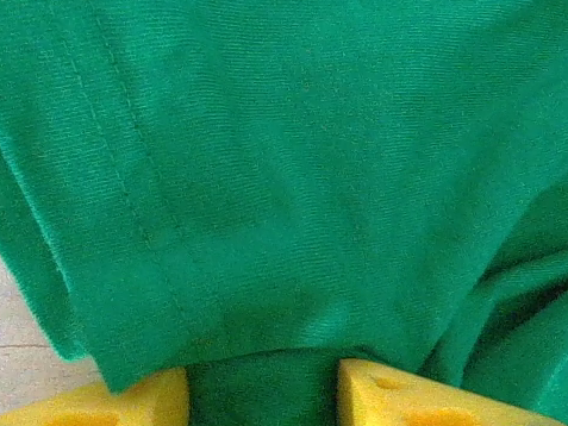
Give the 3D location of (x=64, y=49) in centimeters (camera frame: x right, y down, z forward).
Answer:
(-3.2, -2.4, 6.5)

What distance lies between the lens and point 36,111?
6.5cm

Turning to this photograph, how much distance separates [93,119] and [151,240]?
21mm

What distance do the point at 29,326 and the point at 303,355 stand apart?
0.051 m

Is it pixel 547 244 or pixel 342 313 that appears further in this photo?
pixel 547 244

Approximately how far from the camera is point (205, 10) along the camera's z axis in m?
0.073

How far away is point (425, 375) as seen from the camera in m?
0.103

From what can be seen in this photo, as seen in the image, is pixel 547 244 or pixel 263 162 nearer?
pixel 263 162

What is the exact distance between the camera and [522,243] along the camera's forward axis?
0.108m

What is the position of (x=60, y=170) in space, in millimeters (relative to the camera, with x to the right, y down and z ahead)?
(-33, -6, 67)

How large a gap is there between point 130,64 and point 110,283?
34 mm

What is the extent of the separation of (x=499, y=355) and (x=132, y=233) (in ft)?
0.282

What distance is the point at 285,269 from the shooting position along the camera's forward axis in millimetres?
82

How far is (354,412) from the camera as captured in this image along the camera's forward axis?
0.078 meters

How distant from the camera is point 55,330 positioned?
0.076m

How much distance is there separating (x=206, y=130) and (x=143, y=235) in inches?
0.78

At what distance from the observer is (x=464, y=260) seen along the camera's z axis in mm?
98

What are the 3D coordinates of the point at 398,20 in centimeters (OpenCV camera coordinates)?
(2.1, -3.5, 8.6)

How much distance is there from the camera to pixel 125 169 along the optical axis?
7.1 centimetres

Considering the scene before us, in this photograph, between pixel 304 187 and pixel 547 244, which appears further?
pixel 547 244

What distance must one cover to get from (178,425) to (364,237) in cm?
4.8
